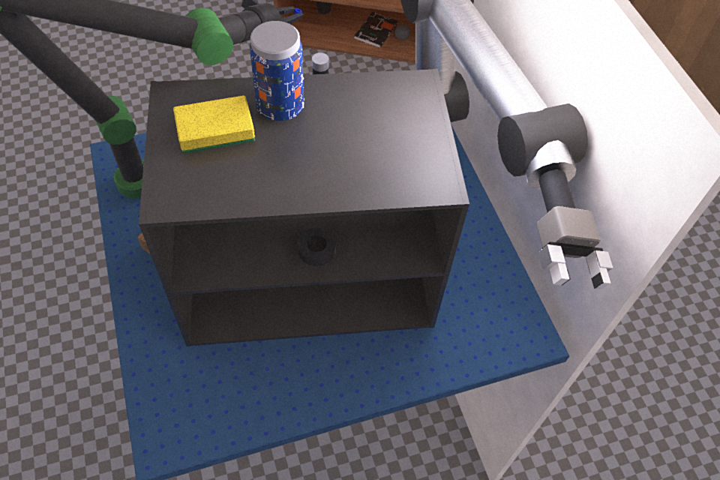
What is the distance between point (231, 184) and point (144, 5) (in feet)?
8.029

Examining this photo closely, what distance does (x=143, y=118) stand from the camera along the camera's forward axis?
2.734 meters

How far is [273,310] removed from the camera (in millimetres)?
1297

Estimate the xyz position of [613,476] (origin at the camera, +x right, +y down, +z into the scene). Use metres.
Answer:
(0.737, 0.687, 2.039)

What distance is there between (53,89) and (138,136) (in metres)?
1.518

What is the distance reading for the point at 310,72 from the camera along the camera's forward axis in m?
2.911

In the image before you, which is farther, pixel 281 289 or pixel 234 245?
pixel 281 289

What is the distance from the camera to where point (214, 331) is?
1.269 m

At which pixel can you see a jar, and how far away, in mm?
(277, 70), 962 mm

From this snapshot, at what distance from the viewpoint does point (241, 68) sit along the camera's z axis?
9.537ft

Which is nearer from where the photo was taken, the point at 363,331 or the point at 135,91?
the point at 363,331

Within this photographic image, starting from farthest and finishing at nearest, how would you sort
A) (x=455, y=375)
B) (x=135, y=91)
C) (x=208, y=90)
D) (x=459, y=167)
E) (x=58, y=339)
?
1. (x=135, y=91)
2. (x=58, y=339)
3. (x=455, y=375)
4. (x=208, y=90)
5. (x=459, y=167)

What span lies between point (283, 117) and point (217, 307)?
425 millimetres

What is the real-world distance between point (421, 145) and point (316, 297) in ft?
1.347

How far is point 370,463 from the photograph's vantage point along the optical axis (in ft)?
6.667

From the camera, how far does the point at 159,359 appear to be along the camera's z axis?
1244mm

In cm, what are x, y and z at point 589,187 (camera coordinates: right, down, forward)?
(37.0, -8.5, 113.1)

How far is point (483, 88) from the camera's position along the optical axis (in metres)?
1.148
